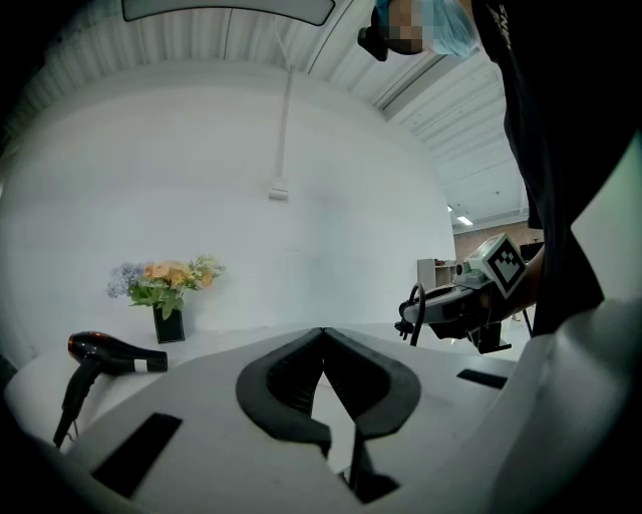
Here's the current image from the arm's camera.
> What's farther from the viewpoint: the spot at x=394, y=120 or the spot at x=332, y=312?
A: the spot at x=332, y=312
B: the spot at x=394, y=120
B
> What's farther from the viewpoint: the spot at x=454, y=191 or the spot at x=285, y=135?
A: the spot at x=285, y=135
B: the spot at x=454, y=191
B
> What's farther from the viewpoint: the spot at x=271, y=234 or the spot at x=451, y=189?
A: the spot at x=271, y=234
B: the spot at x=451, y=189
B
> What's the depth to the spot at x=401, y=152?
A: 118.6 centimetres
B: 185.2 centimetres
A
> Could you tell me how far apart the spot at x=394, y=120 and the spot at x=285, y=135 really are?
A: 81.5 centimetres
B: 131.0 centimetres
B
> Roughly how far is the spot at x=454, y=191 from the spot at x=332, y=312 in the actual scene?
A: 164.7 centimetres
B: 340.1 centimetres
B
